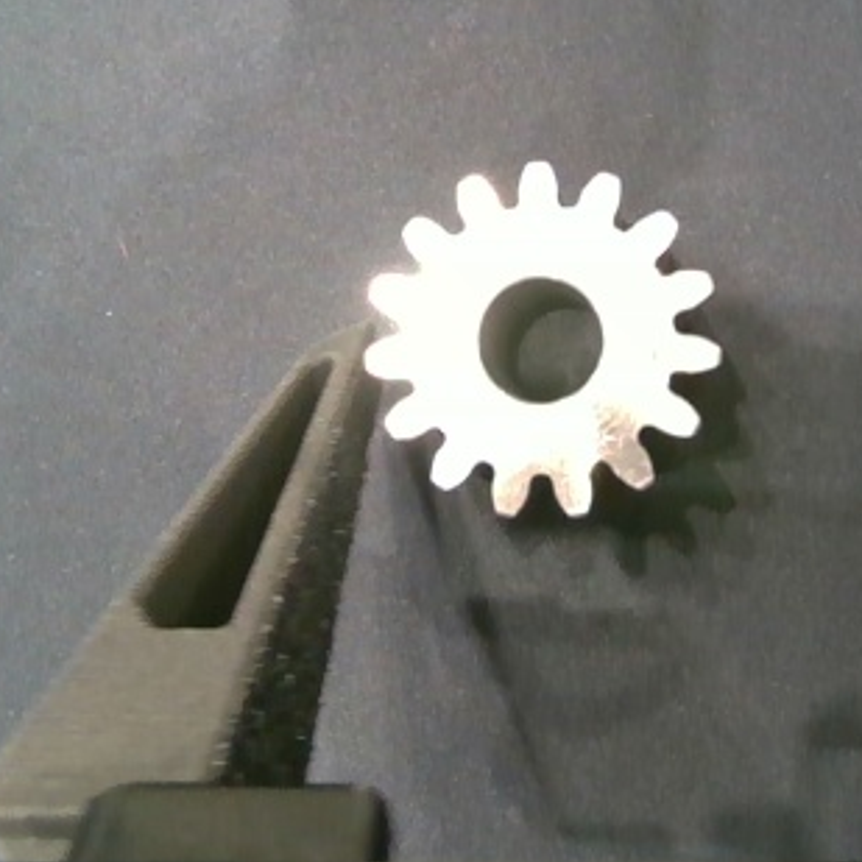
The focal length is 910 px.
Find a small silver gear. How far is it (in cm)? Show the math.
Location: (531, 241)
Endpoints: (543, 163), (543, 475)
Span in pixels = 475 − 163 = 312 px
True span ≈ 3.5 cm
Distance = focal length × true span / span in pixels = 910 × 3.5 / 312 = 10.2 cm
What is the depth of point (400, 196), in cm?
13.4
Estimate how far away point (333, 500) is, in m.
0.097
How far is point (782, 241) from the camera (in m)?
0.129
